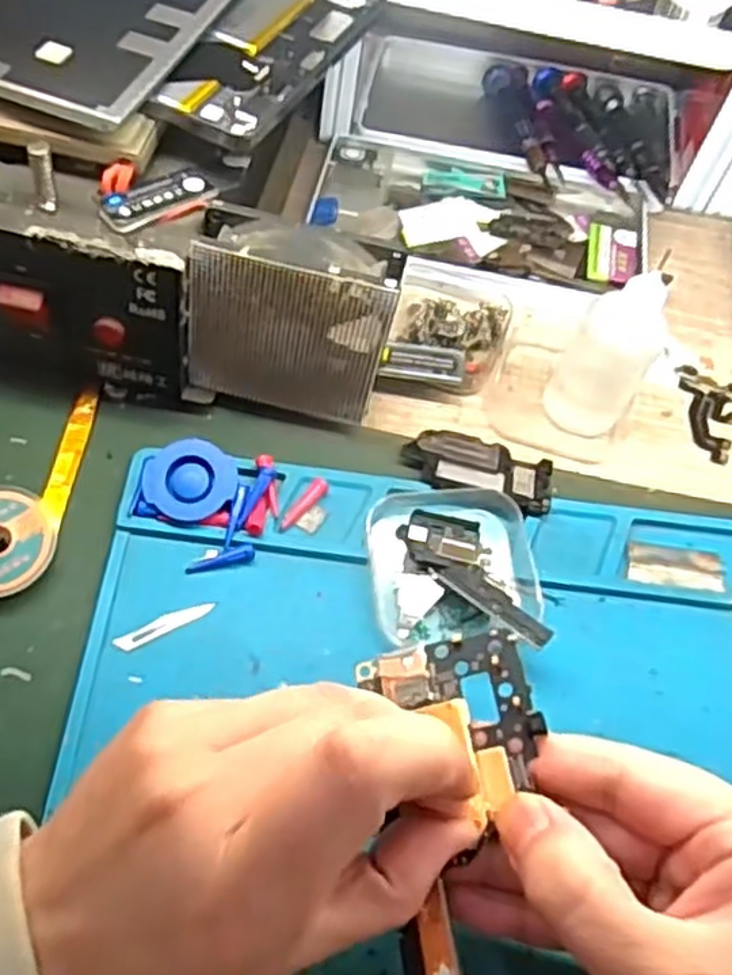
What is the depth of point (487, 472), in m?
0.367
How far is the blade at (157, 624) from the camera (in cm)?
32.8
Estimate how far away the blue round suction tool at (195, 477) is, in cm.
35.4
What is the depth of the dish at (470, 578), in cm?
33.8
